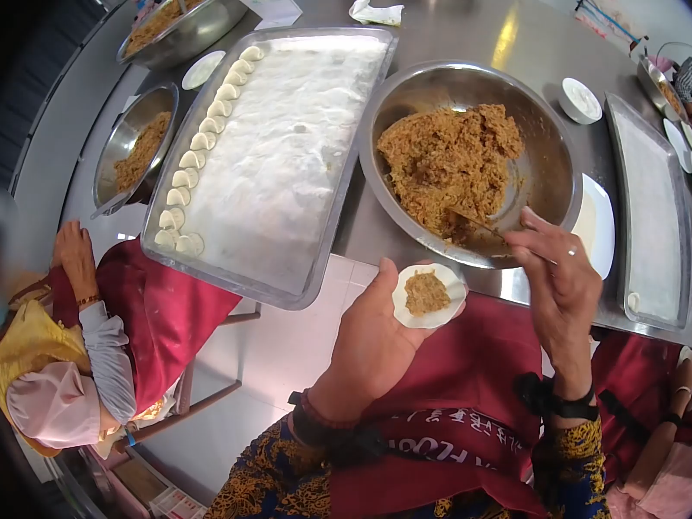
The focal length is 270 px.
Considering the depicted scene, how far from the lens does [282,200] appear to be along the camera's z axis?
36.3cm

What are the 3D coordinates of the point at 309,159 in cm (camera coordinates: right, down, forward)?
(-5.6, -14.5, 36.6)

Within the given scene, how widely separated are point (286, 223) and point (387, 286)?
19.0 cm

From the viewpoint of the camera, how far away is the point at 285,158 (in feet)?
1.22

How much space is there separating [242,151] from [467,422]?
0.53 m

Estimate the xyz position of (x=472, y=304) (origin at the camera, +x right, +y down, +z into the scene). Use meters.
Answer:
(0.216, 0.078, 0.416)

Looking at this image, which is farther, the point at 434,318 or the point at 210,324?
the point at 210,324

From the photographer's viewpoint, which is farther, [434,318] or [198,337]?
[198,337]

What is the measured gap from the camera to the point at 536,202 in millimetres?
292

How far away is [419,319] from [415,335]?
1.7cm

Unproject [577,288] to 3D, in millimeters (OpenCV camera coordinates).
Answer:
(170, 21, 140)

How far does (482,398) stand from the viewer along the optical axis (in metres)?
0.30

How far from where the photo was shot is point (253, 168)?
1.249ft

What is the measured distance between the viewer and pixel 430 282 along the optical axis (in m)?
0.26

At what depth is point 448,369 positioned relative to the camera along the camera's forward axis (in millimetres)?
370

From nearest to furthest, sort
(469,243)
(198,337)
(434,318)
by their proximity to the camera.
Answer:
1. (434,318)
2. (469,243)
3. (198,337)

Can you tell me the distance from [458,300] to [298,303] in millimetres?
176

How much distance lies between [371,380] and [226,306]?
43.9 centimetres

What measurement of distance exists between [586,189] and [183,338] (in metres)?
0.76

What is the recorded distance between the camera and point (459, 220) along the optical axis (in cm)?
29.4

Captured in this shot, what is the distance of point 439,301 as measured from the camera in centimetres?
25.5

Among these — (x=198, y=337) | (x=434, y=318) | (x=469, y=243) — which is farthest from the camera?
(x=198, y=337)
